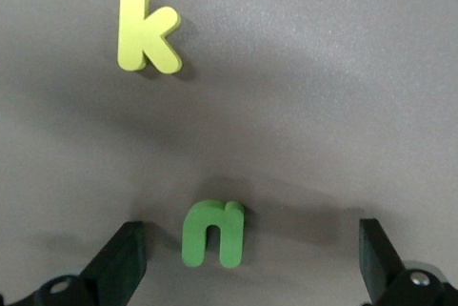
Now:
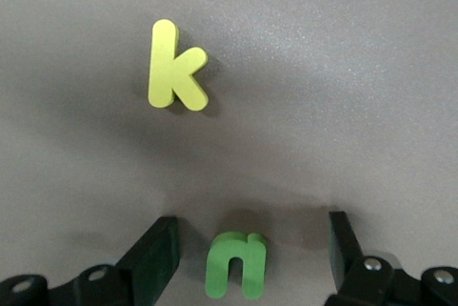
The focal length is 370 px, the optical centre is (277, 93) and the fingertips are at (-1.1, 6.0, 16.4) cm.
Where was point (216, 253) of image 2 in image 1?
[193, 220]
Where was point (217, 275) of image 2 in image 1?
[194, 242]
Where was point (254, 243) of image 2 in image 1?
[232, 211]
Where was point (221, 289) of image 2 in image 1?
[198, 257]
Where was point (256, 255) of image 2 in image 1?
[234, 222]
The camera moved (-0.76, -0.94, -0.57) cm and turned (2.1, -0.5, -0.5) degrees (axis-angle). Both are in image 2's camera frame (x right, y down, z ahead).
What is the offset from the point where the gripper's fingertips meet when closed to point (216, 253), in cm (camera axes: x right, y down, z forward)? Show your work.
Match in image 1: (193, 220)
Lens distortion: small
Without the rotation = (193, 220) rotated by (-2.1, 0.5, 0.5) degrees = (194, 234)
Disparity in x = 194 − 216 = -22 px
Pixels from centre = 194 − 277 = -83 px
Depth = (focal length × move right − pixels from centre × move ahead) / disparity = (370 × (-0.76) − (-83) × (-0.57)) / (-22) = (-281.2 − 47.31) / (-22) = -328.51 / (-22) = 14.9 cm
Right of the camera = (x − centre x) × depth / focal length = (216 − 277) × 14.9 / 370 = -2.5 cm
Down from the camera = (y − centre y) × depth / focal length = (253 − 93) × 14.9 / 370 = 6.4 cm
Offset = (right, down, depth) − fingertips = (-2.5, 6.4, 14.9) − (-1.1, 6.0, 16.4) = (-1.4, 0.4, -1.5) cm
Would closing now pinch that exact spot? yes
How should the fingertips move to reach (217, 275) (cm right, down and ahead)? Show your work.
Match in image 1: (194, 242)
Lens distortion: small
Without the rotation = (194, 242) rotated by (-2.1, 0.5, 0.5) degrees = (195, 257)
Disparity in x = 195 − 217 = -22 px
Pixels from centre = 195 − 277 = -82 px
Depth = (focal length × move right − pixels from centre × move ahead) / disparity = (370 × (-0.76) − (-82) × (-0.57)) / (-22) = (-281.2 − 46.74) / (-22) = -327.94 / (-22) = 14.9 cm
Right of the camera = (x − centre x) × depth / focal length = (217 − 277) × 14.9 / 370 = -2.4 cm
Down from the camera = (y − centre y) × depth / focal length = (275 − 93) × 14.9 / 370 = 7.3 cm
Offset = (right, down, depth) − fingertips = (-2.4, 7.3, 14.9) − (-1.1, 6.0, 16.4) = (-1.3, 1.3, -1.5) cm
Would closing now pinch that exact spot? maybe
